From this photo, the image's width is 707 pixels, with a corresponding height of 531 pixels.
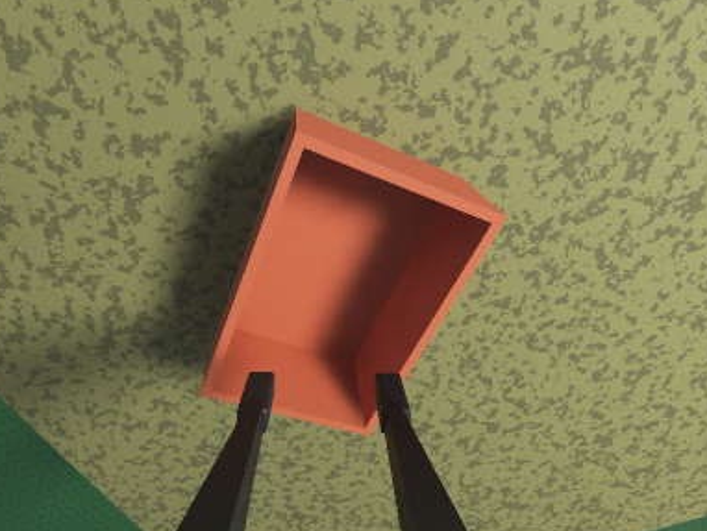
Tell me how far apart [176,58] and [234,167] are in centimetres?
5.7

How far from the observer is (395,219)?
0.253m

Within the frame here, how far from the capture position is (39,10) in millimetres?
188

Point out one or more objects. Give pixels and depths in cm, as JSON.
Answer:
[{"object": "bin", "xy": [345, 274], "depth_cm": 26.6}]

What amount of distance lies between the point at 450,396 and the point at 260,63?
0.851 ft

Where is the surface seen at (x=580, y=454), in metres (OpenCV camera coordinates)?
(0.193, 0.161, 0.379)

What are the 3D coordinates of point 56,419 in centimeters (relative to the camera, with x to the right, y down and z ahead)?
(-21.2, 11.0, 29.7)

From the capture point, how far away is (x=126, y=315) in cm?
26.5

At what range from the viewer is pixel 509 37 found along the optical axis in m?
0.218

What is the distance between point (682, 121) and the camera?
24.9 cm

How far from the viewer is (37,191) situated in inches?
8.81

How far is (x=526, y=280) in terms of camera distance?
0.287 metres

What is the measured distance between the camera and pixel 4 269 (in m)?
0.242
